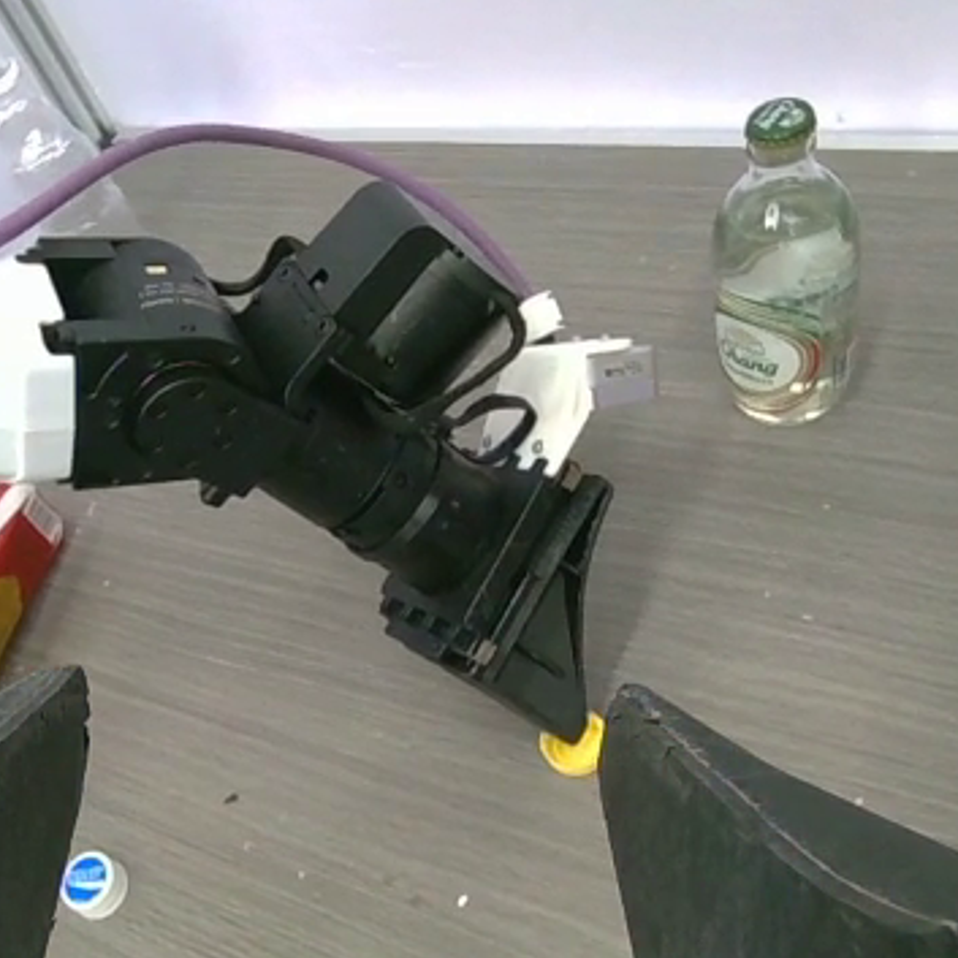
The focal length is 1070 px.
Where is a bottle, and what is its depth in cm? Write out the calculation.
Pixel: (791, 223)
Edges: (715, 261), (858, 261)
Size in the image = 858 − 715 = 143 px
Real size ≈ 6.2 cm
Depth = focal length × real size ÷ size in the image = 1070 × 6.2 ÷ 143 = 46.4 cm
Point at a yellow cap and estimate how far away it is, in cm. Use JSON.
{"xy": [573, 755], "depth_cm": 48.9}
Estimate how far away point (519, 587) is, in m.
0.429
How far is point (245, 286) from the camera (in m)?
0.377
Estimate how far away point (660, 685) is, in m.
0.498
